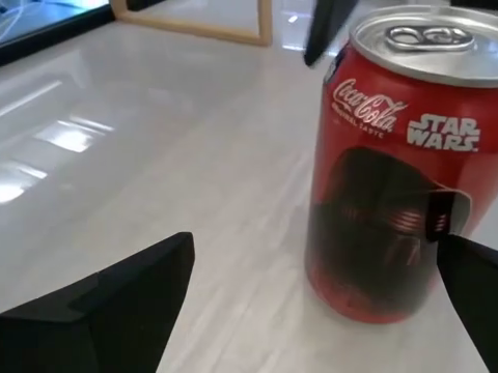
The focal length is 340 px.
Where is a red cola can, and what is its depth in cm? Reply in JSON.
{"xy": [433, 96], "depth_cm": 8.7}
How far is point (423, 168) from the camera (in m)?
0.094
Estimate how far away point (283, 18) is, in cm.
48.5
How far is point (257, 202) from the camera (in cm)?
22.6
